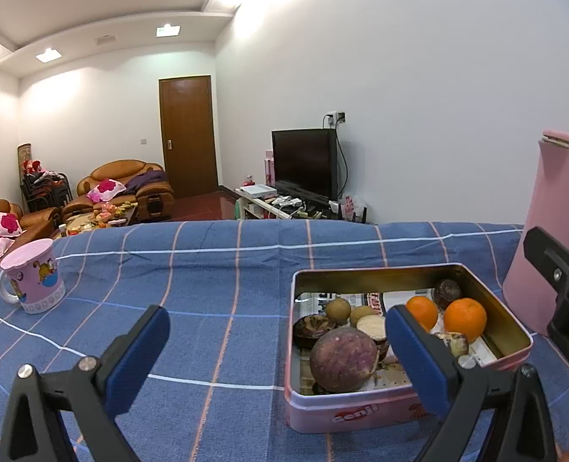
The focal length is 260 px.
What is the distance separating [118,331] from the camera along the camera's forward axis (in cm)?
22.2

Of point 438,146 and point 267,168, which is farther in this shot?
point 267,168

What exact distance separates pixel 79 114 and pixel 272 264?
450.1cm

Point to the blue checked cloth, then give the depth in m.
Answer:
(220,282), 0.297 m

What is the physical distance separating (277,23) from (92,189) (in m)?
2.98

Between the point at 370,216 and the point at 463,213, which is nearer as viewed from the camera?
the point at 463,213

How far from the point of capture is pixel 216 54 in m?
3.58

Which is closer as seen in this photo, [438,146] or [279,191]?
[438,146]

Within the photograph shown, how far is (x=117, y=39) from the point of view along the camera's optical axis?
8.155 ft

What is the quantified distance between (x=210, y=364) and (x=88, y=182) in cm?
392.3

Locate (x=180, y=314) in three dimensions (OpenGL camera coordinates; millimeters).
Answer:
(-114, -91, -259)

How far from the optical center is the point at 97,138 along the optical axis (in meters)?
3.12

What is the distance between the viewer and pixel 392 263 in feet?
0.96

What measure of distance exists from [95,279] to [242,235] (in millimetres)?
240

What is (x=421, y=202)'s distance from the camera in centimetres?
115.8

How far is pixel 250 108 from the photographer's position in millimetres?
2748

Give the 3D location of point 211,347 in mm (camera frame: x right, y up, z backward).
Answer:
(-67, -108, -217)

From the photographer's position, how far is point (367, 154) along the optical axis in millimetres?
1415
